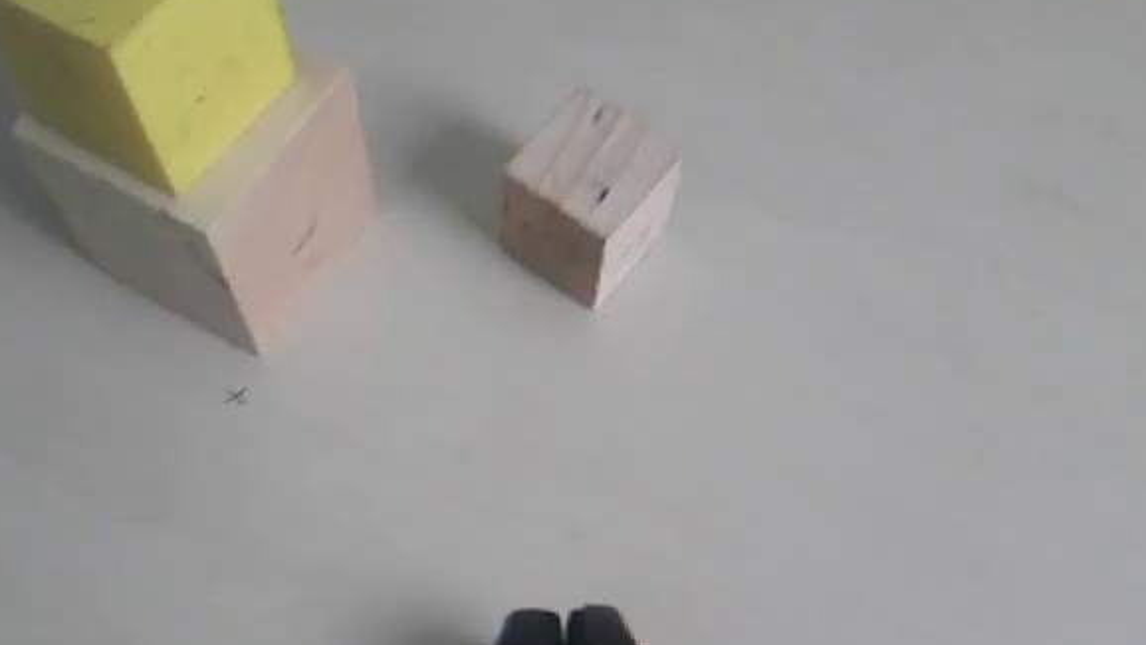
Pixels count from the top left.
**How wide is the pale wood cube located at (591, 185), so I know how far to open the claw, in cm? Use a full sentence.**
To fit around the pale wood cube located at (591, 185), the fingers should spread 6.5 cm.

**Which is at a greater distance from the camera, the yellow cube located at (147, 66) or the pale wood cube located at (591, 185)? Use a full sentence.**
Of the two, the yellow cube located at (147, 66) and the pale wood cube located at (591, 185), the farther is the pale wood cube.

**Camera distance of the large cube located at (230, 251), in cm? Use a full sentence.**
The range from the camera to the large cube located at (230, 251) is 31.9 cm.

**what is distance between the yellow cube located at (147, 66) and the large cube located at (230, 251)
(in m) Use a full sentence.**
The distance from the yellow cube located at (147, 66) to the large cube located at (230, 251) is 0.065 m.

